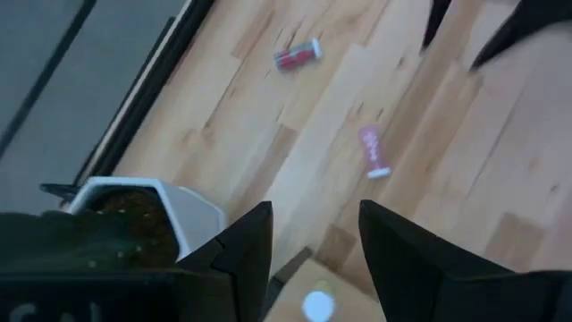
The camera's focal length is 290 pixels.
**Compute the lateral displacement of the pink bottle from the center of the fingertips.**
Centering the tool tip on the pink bottle calls for a sideways translation of 97mm right.

**Is the white cap at pixel (318, 305) located at the right of the gripper, in this picture? Reply YES or NO.**
YES

**What's the z-distance of the white cap at pixel (318, 305) from the camera?**
The white cap at pixel (318, 305) has a depth from the camera of 256mm.

**Along the gripper's pointing direction, would the pink bottle lie beyond a 120mm advance? Reply YES or NO.**
YES

